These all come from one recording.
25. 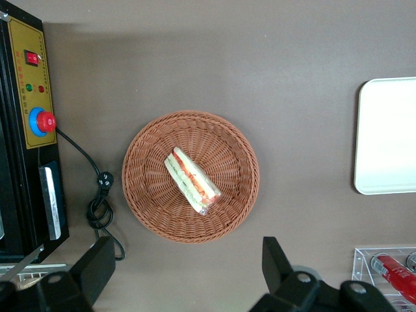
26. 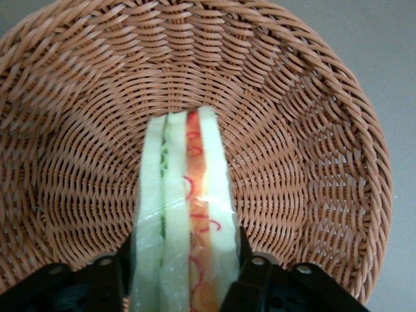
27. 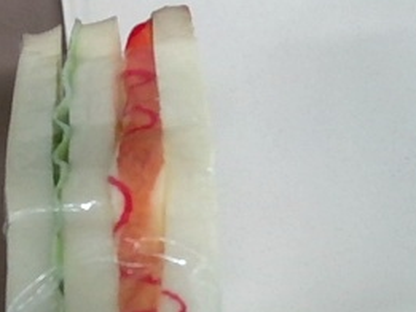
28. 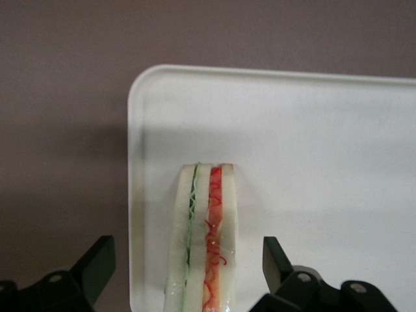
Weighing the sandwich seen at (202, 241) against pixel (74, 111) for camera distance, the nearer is the sandwich seen at (202, 241).
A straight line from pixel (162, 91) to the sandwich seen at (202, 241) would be 13.5 centimeters long.
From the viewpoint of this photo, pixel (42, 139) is 24.2 centimeters away.
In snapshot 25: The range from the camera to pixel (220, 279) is 64.5 centimeters.
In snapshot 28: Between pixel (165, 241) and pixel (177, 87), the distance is 15.2 centimeters.
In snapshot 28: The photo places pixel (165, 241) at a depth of 25.5 centimeters.
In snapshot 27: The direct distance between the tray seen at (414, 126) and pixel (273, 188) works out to 8.4 centimeters.
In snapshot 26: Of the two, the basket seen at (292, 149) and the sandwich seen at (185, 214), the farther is the basket.
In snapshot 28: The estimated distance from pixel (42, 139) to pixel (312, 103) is 25.8 centimeters.
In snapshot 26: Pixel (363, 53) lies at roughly 21.6 centimeters from the camera.
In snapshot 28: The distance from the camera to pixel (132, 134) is 23.0 centimeters.
